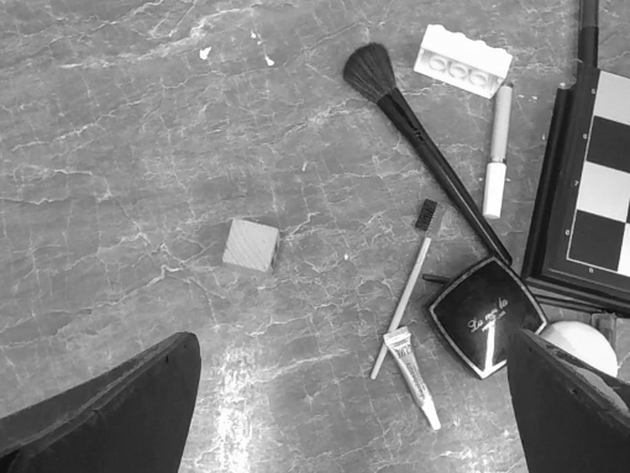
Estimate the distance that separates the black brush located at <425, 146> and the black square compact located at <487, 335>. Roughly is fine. Around 14 cm.
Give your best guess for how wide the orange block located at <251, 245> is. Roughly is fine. Around 3 cm.
